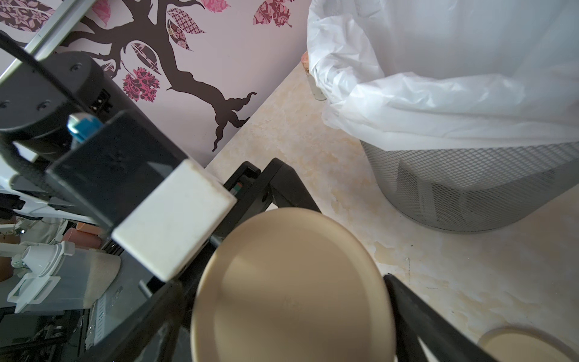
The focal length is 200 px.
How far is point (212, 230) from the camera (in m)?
0.065
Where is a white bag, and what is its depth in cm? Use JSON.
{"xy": [493, 48], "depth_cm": 22.9}
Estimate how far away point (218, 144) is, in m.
0.746
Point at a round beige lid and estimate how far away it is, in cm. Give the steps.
Location: (292, 299)
Endpoints: (199, 284), (384, 284)
Apparent span = 384 - 199 = 185 px
Real span: about 7.9 cm
Depth = focal length * real span / apparent span = 200 * 7.9 / 185 = 8.5 cm
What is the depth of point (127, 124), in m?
0.065
